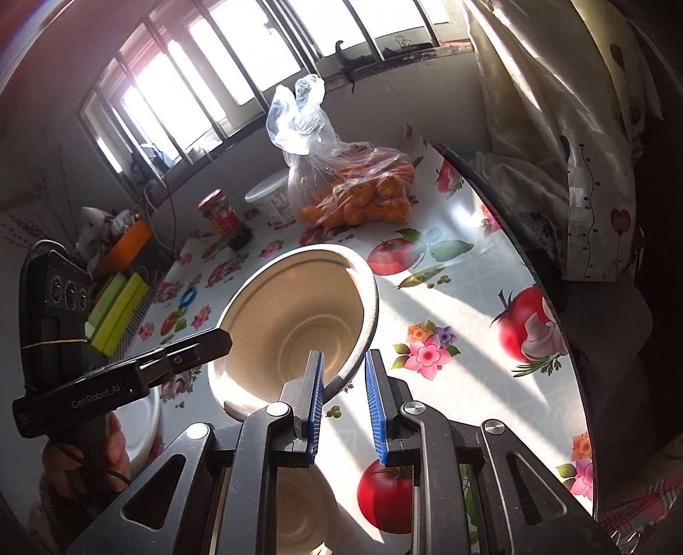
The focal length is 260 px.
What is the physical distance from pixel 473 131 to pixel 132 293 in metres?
1.020

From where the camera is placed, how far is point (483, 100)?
406 millimetres

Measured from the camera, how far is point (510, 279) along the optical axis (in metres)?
0.207

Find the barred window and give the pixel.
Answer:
[205, 86]

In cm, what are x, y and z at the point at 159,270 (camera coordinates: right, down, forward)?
(-63.4, -7.3, 75.8)

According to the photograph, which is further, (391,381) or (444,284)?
(444,284)

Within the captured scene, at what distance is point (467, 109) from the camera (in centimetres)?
43.3

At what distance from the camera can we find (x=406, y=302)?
0.261m

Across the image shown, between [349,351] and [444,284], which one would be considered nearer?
[349,351]

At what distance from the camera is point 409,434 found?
0.072m

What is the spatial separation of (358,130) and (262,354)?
52.5 centimetres

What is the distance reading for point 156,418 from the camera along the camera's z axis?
11.29 inches

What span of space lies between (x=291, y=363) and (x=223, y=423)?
152mm

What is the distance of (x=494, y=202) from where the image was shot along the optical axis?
35.9 centimetres

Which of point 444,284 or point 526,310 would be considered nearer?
point 526,310

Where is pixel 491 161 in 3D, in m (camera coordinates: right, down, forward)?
(0.337, -0.291, 0.470)

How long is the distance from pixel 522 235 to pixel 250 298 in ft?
1.431

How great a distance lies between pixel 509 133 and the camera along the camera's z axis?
16.01 inches
